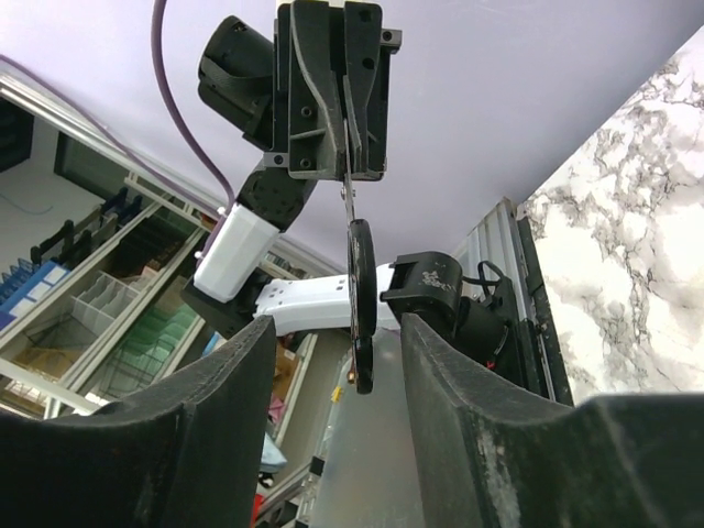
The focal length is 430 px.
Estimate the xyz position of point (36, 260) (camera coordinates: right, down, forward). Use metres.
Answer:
(-1.761, -0.034, 2.364)

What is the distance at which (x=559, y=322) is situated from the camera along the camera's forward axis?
43.3 cm

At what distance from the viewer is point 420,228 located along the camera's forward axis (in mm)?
774

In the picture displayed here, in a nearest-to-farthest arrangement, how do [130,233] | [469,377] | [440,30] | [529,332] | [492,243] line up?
[469,377], [529,332], [440,30], [492,243], [130,233]

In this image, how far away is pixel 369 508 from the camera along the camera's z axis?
56.7cm

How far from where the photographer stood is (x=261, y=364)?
0.122 m

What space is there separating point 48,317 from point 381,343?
2.141m

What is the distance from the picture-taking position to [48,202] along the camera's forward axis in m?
2.624

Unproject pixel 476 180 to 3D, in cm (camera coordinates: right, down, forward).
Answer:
(19.7, -13.8, 69.9)

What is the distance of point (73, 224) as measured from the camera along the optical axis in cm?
252.9

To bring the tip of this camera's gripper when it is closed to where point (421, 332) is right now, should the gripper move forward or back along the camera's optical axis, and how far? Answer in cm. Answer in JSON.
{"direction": "back", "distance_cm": 2.9}

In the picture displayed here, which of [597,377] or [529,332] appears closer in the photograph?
[597,377]

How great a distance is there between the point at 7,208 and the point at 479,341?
9.956ft

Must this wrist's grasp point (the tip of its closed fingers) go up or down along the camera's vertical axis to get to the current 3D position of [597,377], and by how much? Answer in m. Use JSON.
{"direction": "down", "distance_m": 0.073}

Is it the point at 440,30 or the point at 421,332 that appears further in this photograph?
the point at 440,30

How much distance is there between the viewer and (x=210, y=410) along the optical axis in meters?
0.081

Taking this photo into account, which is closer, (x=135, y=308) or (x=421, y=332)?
(x=421, y=332)

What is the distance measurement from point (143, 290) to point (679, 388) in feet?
8.130

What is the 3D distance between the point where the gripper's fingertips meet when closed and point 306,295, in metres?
0.378

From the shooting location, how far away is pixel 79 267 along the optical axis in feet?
7.643

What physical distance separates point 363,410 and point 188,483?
72.9cm

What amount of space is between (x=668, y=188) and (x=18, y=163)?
3.387 metres

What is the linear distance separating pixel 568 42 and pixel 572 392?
452 millimetres

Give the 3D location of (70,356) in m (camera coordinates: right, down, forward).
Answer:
(-1.473, 0.470, 2.216)

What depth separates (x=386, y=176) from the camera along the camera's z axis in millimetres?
727

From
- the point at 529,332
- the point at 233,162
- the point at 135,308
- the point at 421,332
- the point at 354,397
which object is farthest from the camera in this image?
the point at 135,308

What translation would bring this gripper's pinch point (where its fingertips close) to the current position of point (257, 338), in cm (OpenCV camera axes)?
(-2.1, 0.0, -2.9)
